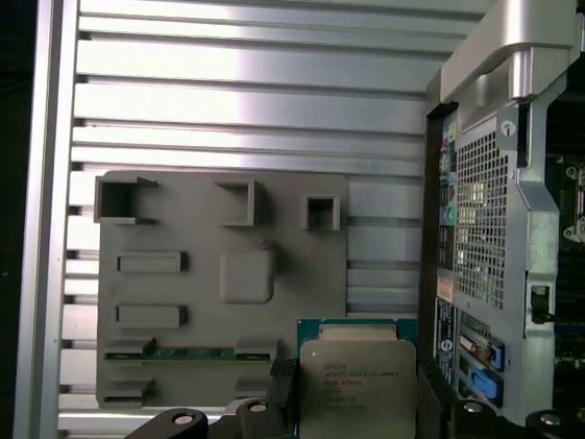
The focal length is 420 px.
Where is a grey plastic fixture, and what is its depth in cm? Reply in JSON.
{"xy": [224, 272], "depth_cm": 23.1}
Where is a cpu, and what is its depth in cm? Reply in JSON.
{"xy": [357, 388], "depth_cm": 14.9}
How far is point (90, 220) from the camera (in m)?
0.37
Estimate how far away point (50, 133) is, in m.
0.37
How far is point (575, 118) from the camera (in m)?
0.37
